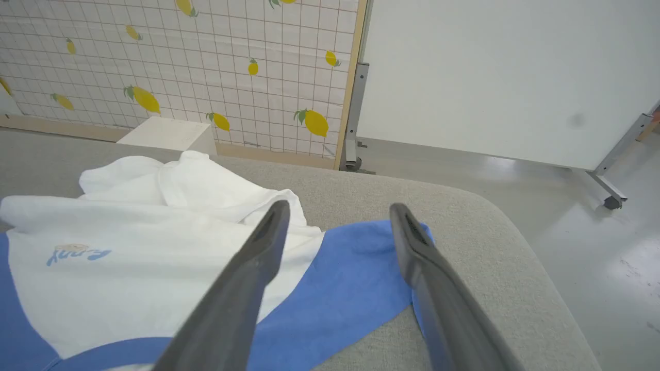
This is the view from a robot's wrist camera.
What's nearer the camera in this picture, point x=375, y=52 or point x=403, y=339? Tell me briefly.
Point x=403, y=339 is closest.
Next: the white board at x=506, y=77 or point x=46, y=223, which is closer to the camera? Tell me briefly.
Closer: point x=46, y=223
Is point x=103, y=16 further back in the scene than point x=365, y=153? (Y/N)
N.
What's farther from the viewpoint: point x=508, y=205 or point x=266, y=53? Tell me briefly.
My answer is point x=508, y=205.
